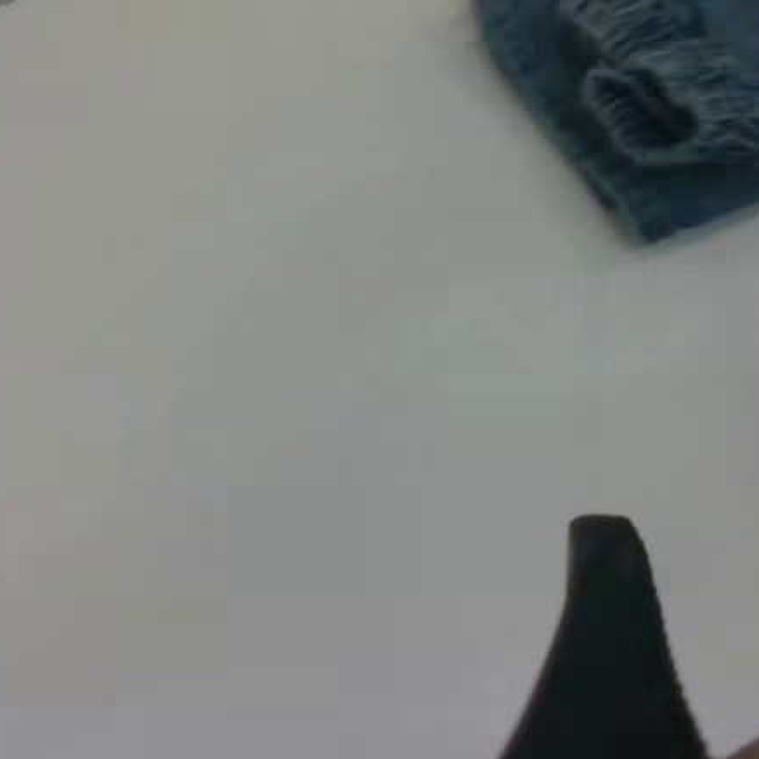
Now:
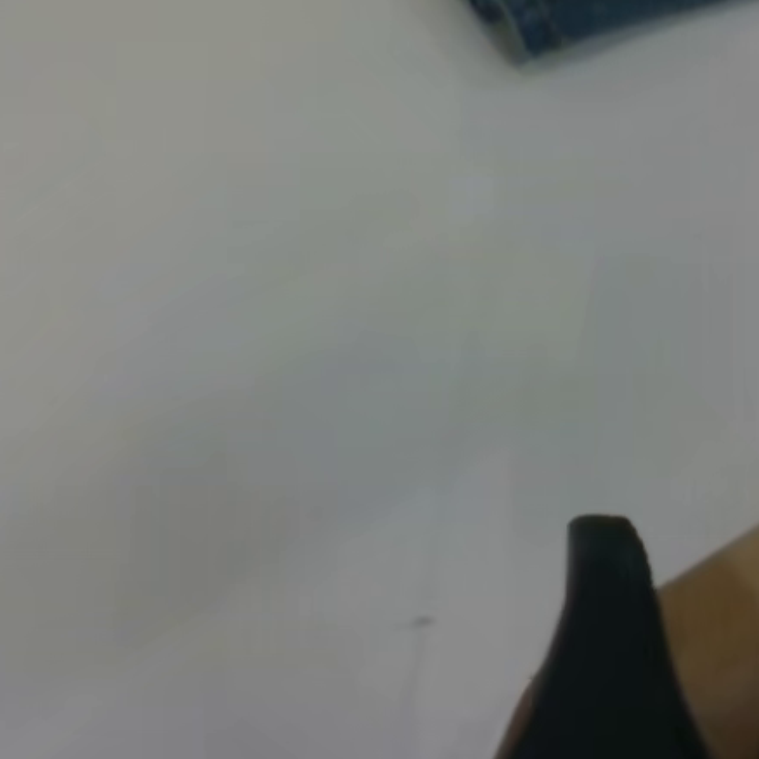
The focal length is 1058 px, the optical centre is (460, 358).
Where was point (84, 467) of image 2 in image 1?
[269, 621]
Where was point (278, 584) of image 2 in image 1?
[434, 732]
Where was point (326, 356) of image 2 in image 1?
[472, 522]
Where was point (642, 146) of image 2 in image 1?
[751, 324]
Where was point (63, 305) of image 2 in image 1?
[250, 476]
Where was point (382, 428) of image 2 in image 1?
[521, 589]
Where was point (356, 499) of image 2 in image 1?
[500, 655]
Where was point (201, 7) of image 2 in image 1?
[361, 207]
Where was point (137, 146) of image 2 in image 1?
[309, 333]
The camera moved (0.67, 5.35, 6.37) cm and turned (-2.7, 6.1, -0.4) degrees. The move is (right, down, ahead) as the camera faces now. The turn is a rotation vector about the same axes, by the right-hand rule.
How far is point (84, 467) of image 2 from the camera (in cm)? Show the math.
Same point in image 1: (269, 621)
Lens distortion: small
Corrected for the turn = (269, 621) rotated by (2.7, -6.1, 0.4) degrees = (151, 573)
Disparity in y = 573 − 467 = 106 px
Pixels from centre = 573 − 358 = 215 px
Depth = (focal length × move down − pixels from centre × move ahead) ÷ disparity = (1058 × 5.35 − 215 × 6.37) ÷ 106 = (5660.3 − 1369.55) ÷ 106 = 4290.75 ÷ 106 = 40.5 cm
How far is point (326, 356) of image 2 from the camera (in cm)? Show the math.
Same point in image 1: (472, 522)
Lens distortion: small
Corrected for the turn = (472, 522) rotated by (2.7, -6.1, 0.4) degrees = (358, 472)
Disparity in y = 472 − 356 = 116 px
Pixels from centre = 472 − 358 = 114 px
Depth = (focal length × move down − pixels from centre × move ahead) ÷ disparity = (1058 × 5.35 − 114 × 6.37) ÷ 116 = (5660.3 − 726.18) ÷ 116 = 4934.12 ÷ 116 = 42.5 cm
